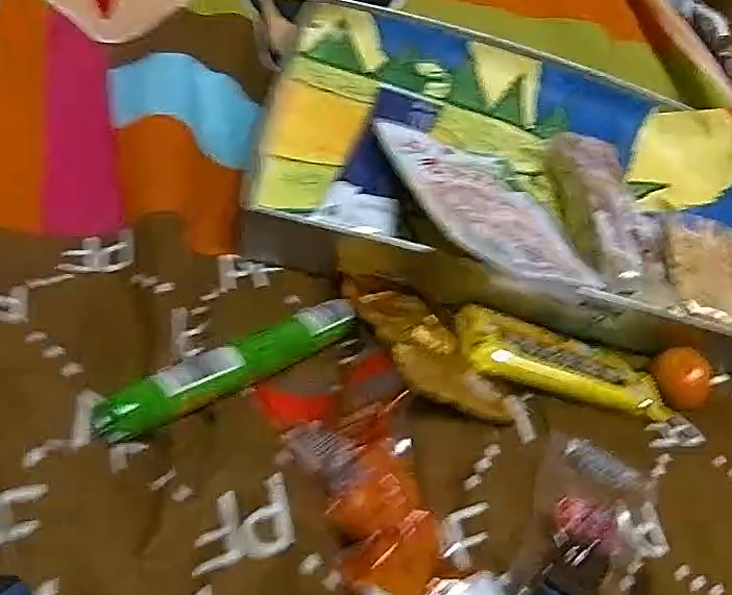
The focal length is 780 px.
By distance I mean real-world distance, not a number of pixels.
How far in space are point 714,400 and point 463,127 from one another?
0.247 metres

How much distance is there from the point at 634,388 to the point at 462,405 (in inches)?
4.53

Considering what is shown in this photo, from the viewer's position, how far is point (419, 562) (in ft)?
0.835

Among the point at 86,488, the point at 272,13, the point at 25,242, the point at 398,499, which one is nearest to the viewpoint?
the point at 86,488

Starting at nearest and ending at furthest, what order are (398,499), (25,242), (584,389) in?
1. (398,499)
2. (25,242)
3. (584,389)

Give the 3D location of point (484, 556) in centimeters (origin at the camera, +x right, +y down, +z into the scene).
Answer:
(4.6, 9.7, 27.8)

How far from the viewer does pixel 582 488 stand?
1.030 feet

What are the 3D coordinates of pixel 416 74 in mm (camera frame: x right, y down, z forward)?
(39, -163, 549)

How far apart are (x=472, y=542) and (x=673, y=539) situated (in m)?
0.096

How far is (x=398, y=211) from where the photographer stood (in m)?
0.424

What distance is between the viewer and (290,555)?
0.232m

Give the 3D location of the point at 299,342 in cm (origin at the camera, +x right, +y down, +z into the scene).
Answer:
(-2.8, 1.9, 32.7)

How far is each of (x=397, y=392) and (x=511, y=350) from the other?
0.241ft

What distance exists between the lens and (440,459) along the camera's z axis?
0.305m

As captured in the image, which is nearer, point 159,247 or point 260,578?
point 260,578

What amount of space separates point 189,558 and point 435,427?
0.418 feet

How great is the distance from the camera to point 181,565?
0.217m

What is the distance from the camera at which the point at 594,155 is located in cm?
47.8

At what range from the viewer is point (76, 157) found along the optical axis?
378 millimetres

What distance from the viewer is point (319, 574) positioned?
0.229m

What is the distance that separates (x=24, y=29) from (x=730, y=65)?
2.068 ft

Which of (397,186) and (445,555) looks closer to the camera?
(445,555)

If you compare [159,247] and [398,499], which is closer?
[398,499]
